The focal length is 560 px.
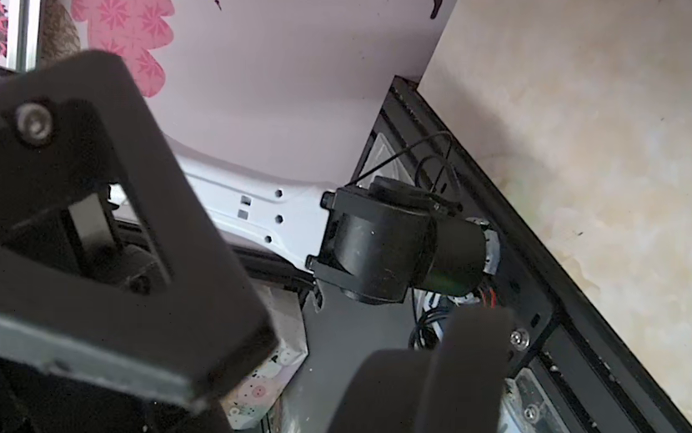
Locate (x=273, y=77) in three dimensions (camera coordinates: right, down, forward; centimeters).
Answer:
(-9.3, -15.8, 70.1)

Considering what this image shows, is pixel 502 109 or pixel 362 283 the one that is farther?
pixel 502 109

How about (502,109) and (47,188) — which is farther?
(502,109)

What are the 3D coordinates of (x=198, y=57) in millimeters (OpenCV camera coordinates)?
(-178, -174, 668)

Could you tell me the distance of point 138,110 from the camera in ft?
0.346

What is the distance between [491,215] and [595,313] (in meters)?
0.129

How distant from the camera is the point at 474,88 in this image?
576 mm

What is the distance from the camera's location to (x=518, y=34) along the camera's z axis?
52.9 centimetres

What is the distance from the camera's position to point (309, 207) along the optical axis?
1.365 feet

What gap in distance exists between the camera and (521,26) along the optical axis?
0.529 m

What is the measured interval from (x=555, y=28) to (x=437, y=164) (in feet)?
0.524

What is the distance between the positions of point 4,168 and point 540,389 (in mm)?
388

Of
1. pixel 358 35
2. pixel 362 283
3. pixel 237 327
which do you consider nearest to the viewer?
pixel 237 327

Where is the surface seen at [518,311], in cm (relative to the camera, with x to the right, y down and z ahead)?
(12.8, 6.9, 43.5)

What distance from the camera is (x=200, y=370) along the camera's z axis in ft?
0.222

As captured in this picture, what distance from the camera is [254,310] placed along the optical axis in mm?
76

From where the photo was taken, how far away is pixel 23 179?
3.96 inches

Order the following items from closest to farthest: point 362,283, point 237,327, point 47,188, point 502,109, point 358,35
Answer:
1. point 237,327
2. point 47,188
3. point 362,283
4. point 502,109
5. point 358,35

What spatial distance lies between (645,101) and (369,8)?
0.380 meters

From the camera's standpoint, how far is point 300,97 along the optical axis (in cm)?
72.3

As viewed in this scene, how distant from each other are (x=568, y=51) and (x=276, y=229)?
0.263 metres
